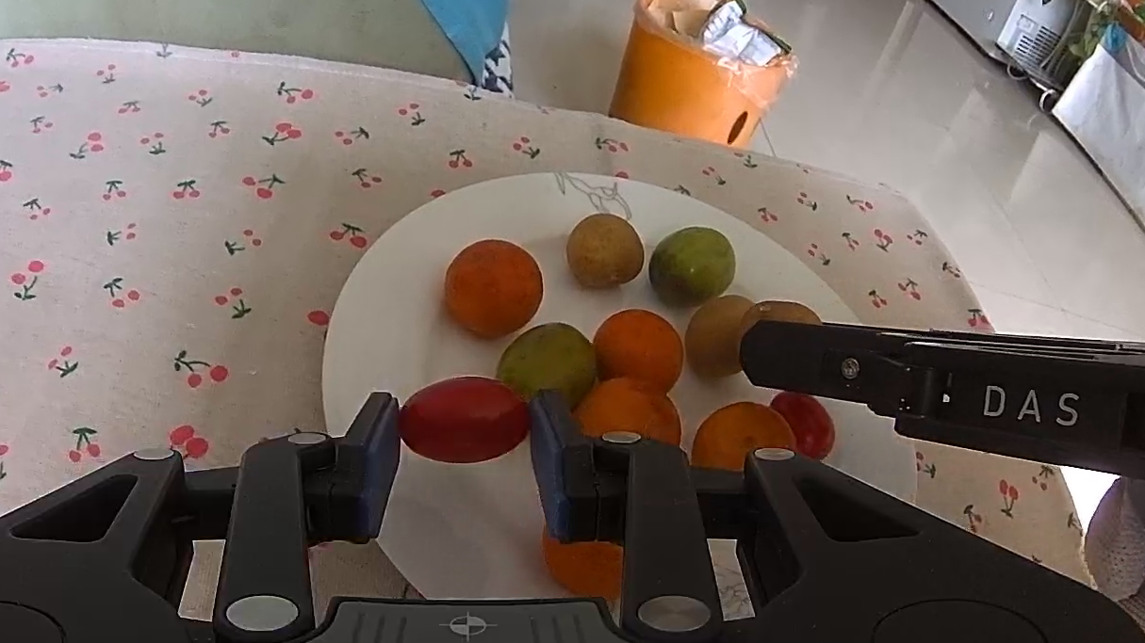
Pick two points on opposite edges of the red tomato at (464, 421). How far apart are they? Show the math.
True span ≈ 1.8 cm
Opposite edges: (464, 376), (464, 463)
Span in the image = 463 − 376 = 87 px
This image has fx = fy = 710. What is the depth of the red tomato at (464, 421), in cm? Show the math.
Depth = focal length × true span / span in the image = 710 × 1.8 / 87 = 14.7 cm
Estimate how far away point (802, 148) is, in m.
1.112
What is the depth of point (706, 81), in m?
0.701
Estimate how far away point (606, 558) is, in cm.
15.8
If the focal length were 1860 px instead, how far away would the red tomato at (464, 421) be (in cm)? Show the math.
Depth = focal length × true span / span in the image = 1860 × 1.8 / 87 = 38.5 cm
